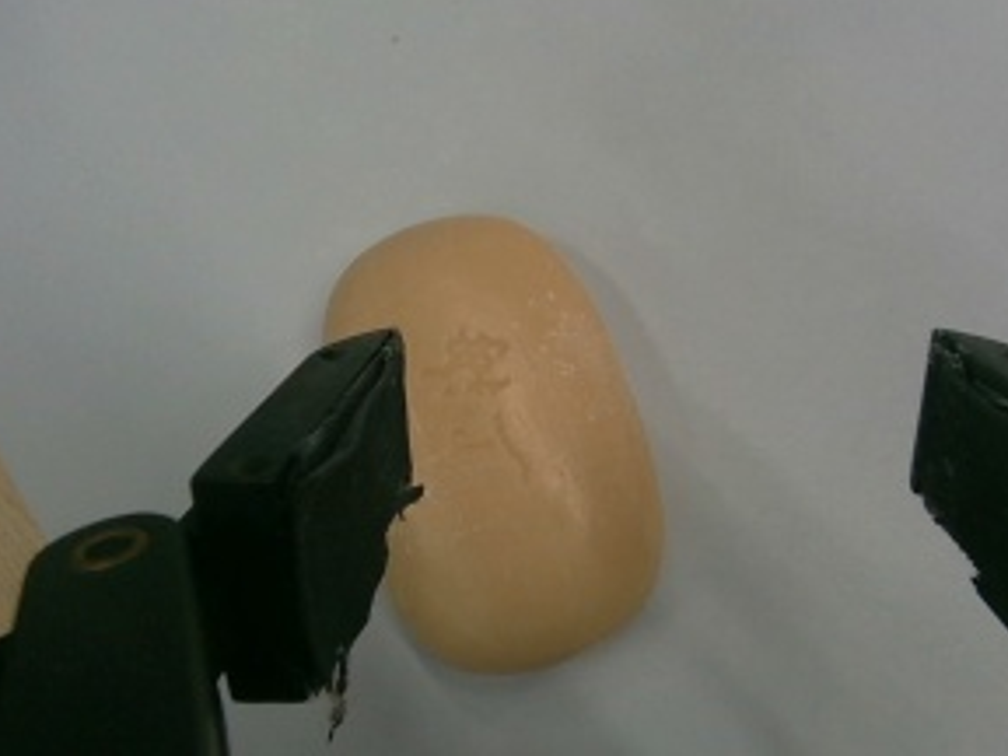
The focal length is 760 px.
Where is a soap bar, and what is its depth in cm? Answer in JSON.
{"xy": [523, 565], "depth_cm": 13.5}
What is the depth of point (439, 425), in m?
0.140
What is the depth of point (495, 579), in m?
0.134
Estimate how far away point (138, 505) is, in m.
0.161
